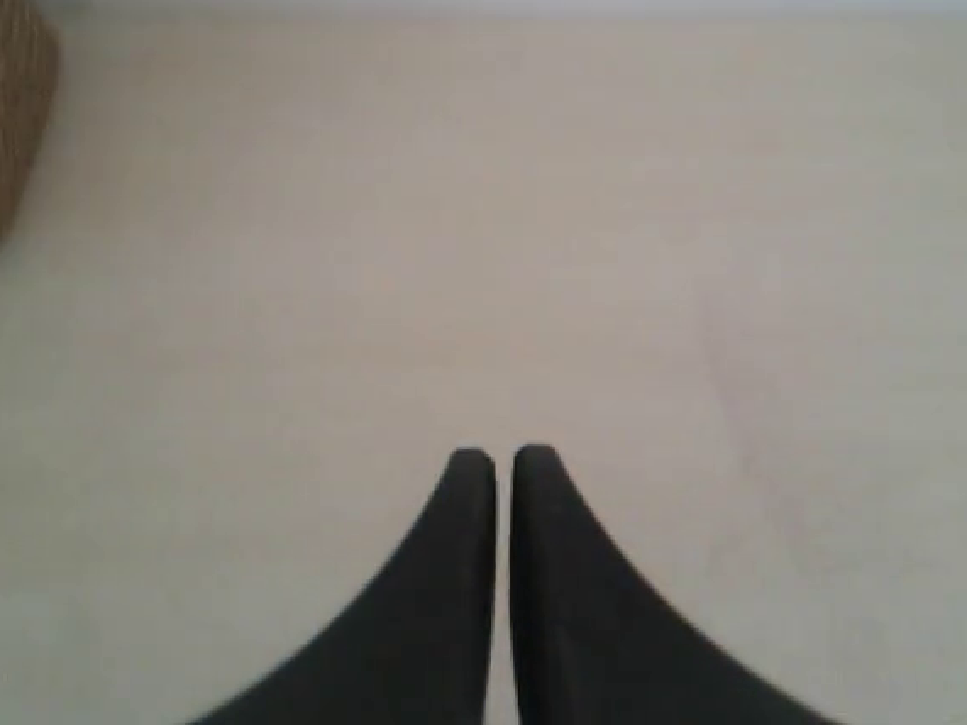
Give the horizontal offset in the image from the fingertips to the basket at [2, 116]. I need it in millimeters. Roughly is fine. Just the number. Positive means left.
+222
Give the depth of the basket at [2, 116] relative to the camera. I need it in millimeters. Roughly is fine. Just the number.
377
